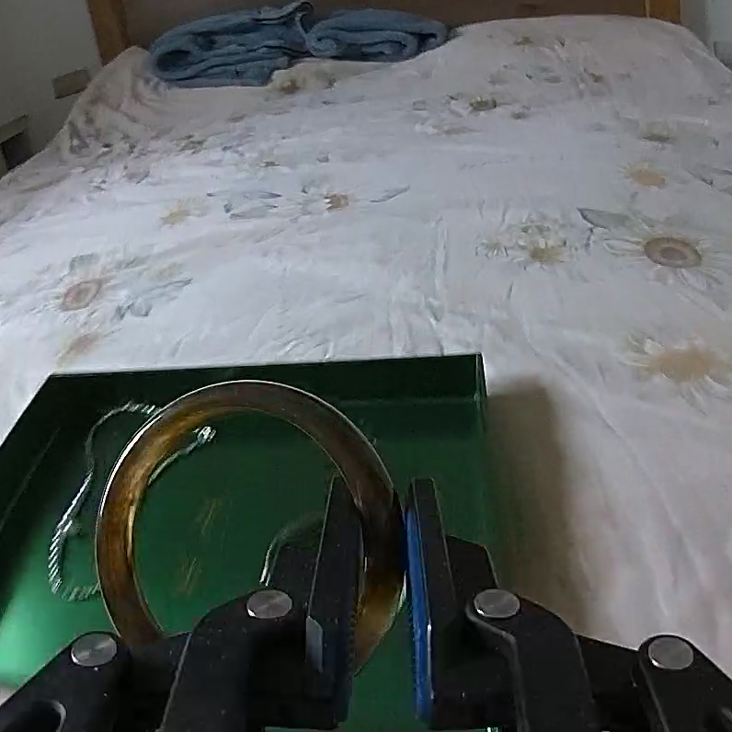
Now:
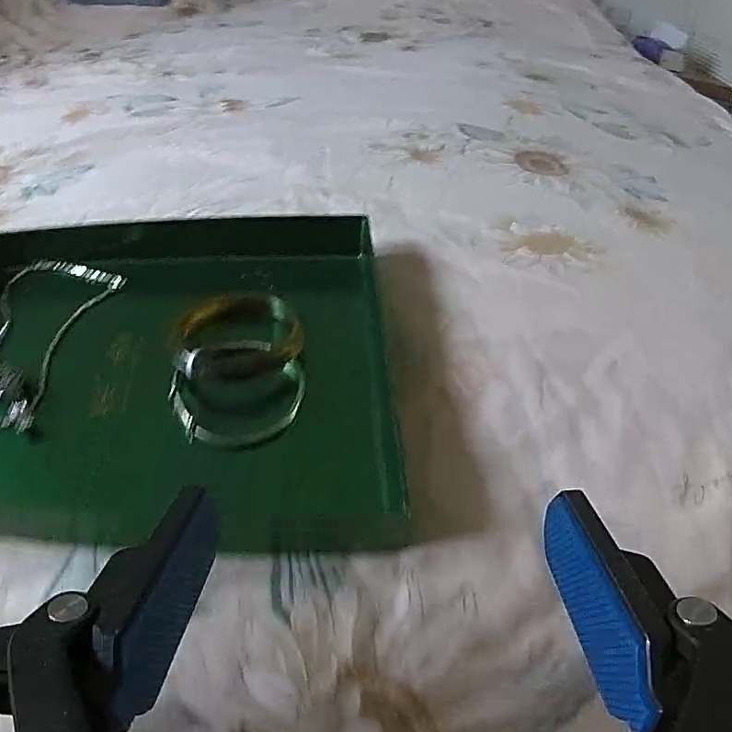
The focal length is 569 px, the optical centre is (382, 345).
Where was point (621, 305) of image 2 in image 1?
out of view
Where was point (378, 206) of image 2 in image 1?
[495, 328]
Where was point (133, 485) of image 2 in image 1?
hidden
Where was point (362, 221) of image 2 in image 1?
[476, 358]
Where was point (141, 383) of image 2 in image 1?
[229, 560]
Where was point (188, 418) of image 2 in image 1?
hidden
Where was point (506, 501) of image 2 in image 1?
hidden
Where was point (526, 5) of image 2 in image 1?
[634, 52]
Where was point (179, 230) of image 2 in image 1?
[272, 374]
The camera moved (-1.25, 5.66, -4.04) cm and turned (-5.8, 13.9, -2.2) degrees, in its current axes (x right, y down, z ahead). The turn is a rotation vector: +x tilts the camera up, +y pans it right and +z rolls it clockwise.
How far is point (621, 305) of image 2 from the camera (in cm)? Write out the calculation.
Match in image 1: out of view, so can't triangulate
Estimated depth ≈ 35.0 cm
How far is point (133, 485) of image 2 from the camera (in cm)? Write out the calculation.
Match in image 1: hidden, so can't triangulate
Estimated depth ≈ 23.8 cm
